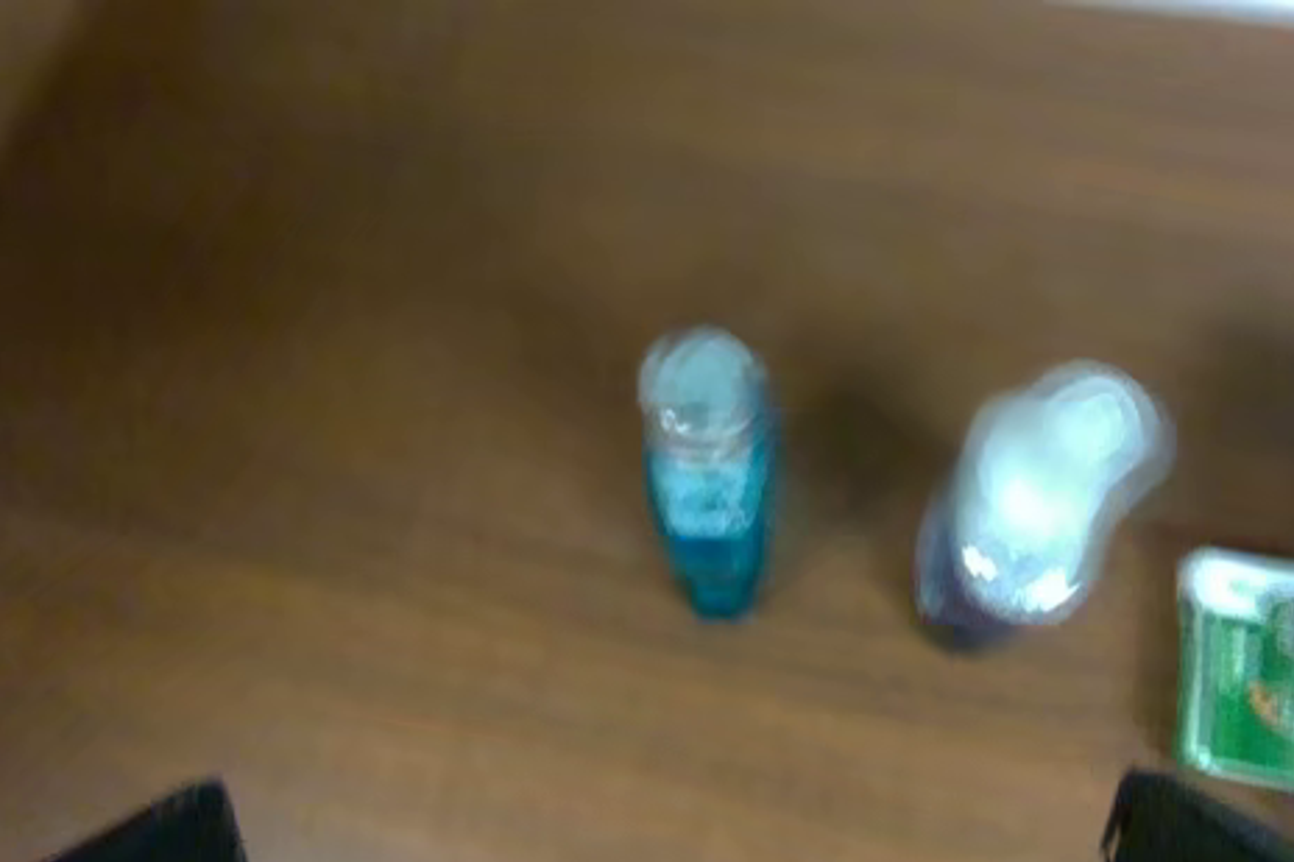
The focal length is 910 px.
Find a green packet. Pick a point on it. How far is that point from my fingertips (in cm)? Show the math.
Where the fingertips would meet: at (682, 825), depth ≈ 9.5 cm
Green packet: at (1259, 601), depth ≈ 37.0 cm
Ahead = object depth - fingertip depth = 37.0 - 9.5 = 27.5 cm
Right of the fingertips ≈ 23.5 cm
Down from the fingertips ≈ 0.6 cm
Straight-line distance = √(ahead² + right² + down²) = √(27.5² + 23.5² + 0.6²) = 36.2 cm
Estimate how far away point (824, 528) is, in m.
0.422
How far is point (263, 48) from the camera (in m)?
0.545
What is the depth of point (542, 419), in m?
0.451
